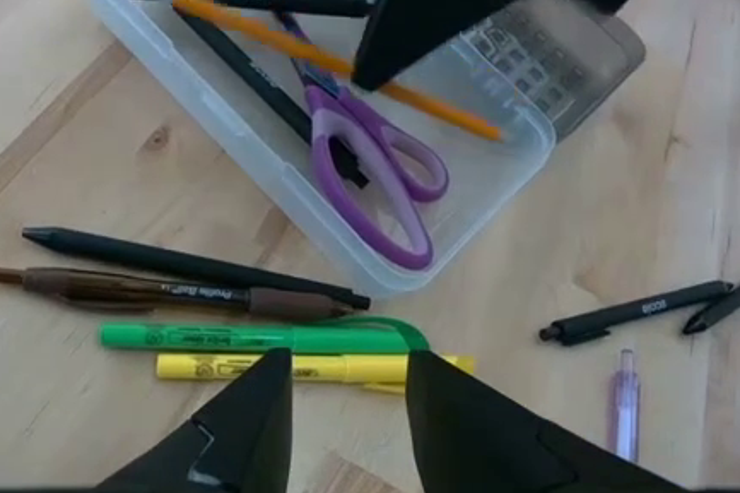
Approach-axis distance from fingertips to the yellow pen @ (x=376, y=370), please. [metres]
0.112 m
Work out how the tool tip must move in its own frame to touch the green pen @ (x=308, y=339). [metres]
left 0.007 m, down 0.049 m and forward 0.113 m
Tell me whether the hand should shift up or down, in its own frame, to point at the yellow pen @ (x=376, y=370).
down
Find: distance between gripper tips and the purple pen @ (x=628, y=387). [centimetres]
23.1 cm
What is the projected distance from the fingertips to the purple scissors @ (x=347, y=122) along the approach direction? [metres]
0.184 m
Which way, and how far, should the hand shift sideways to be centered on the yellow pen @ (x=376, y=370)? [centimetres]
right 2.2 cm
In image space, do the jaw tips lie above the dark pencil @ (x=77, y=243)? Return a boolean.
false
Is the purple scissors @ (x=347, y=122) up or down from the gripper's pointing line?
up
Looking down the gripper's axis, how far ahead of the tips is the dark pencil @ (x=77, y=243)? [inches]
4.6 in
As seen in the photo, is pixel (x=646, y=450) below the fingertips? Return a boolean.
true
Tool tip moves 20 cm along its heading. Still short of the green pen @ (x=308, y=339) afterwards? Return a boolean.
false
